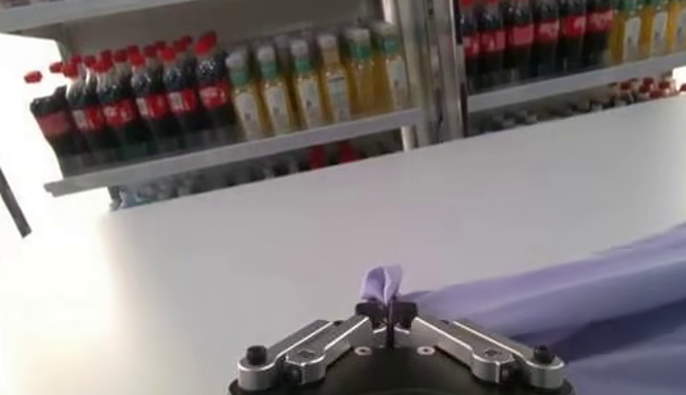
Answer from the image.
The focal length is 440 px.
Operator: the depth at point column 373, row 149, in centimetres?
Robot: 127.5 centimetres from the camera.
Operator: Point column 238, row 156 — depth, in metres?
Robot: Looks like 1.030 metres.
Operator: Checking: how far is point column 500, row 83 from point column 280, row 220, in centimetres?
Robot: About 86.2 centimetres apart.
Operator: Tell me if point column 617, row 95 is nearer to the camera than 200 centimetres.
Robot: yes
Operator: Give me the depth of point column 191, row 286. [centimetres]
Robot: I'd say 34.3 centimetres.
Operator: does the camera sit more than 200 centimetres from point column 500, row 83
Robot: no
